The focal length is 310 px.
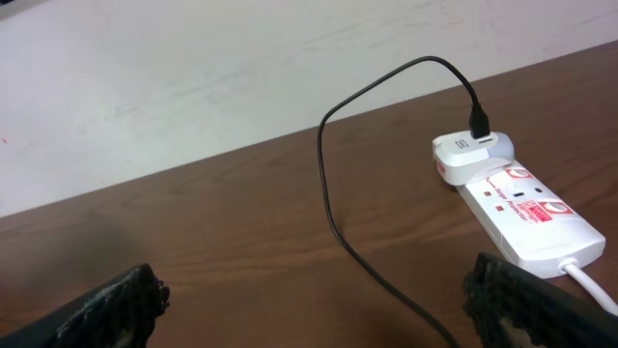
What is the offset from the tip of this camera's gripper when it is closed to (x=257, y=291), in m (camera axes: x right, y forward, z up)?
(-0.049, 0.221, -0.086)

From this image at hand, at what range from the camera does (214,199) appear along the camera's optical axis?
0.50m

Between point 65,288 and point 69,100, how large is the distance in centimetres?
36.2

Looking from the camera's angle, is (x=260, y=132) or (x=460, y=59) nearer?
(x=460, y=59)

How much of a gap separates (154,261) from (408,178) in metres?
0.35

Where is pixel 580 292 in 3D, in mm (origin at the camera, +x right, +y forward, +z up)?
(192, 217, -84)

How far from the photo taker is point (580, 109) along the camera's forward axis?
39.2 cm

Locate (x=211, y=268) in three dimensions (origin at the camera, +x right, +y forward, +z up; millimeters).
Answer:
(-111, 368, -113)

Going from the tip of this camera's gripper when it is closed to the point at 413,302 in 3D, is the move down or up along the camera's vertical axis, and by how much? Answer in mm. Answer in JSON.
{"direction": "down", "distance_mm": 70}

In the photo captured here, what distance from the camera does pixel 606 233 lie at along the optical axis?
24.9cm

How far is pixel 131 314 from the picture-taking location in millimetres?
78

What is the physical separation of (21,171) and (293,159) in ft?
2.06

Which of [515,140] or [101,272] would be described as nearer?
[515,140]

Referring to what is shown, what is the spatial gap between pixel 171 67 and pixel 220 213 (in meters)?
0.29

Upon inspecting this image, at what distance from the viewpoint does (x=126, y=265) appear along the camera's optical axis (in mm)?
428

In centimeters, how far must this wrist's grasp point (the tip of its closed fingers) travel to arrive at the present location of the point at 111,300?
5.1

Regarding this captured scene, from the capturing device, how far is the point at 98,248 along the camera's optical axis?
0.49m

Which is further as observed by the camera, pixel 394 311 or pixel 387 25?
pixel 387 25

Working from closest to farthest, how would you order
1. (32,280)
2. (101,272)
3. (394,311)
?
(394,311)
(101,272)
(32,280)

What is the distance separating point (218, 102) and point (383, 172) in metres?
0.34

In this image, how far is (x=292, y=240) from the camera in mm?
363

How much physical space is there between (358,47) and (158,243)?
438 millimetres

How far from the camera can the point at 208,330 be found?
0.30m

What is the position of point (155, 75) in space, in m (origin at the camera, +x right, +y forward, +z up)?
(-0.272, 0.564, 0.174)

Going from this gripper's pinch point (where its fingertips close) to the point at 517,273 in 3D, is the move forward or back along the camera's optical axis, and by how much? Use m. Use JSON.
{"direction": "back", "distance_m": 0.017}

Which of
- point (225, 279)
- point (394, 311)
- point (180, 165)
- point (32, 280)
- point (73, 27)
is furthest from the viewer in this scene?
point (180, 165)

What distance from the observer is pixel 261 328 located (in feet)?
0.92
